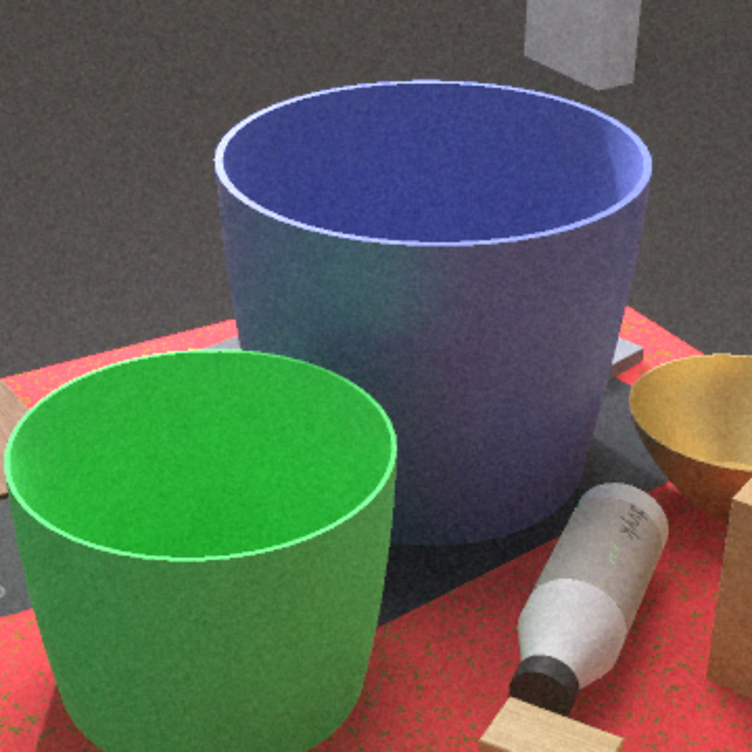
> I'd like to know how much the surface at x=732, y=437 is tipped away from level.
Approximately 51°.
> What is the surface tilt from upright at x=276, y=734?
Approximately 9°.
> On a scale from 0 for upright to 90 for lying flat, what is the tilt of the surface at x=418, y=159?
Approximately 5°.
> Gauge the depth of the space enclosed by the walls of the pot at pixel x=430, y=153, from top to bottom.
Approximately 7.5 inches.
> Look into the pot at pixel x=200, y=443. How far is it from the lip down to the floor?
Approximately 5.1 inches.
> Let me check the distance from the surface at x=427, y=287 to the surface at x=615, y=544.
Approximately 6.3 inches.
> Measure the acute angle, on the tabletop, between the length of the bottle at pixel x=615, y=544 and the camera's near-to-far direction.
Approximately 21°.
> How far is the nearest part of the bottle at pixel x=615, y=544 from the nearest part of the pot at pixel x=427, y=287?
Approximately 1.0 inches.
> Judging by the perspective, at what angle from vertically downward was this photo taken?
Approximately 60°.
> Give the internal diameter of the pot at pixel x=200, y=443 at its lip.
Approximately 6.9 inches.
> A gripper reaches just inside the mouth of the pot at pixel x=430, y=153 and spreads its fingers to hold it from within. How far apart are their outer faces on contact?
Approximately 8.9 inches.
